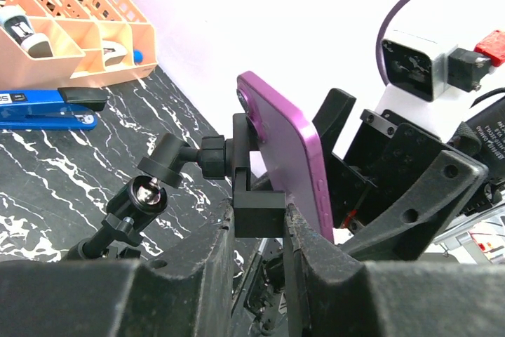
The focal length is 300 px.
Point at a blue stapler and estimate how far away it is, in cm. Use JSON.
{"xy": [59, 109], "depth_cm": 39.7}
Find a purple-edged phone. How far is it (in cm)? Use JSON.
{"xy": [290, 150], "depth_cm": 13.8}
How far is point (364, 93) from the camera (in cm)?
68.3
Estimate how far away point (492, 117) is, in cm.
22.1
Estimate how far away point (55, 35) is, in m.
0.41
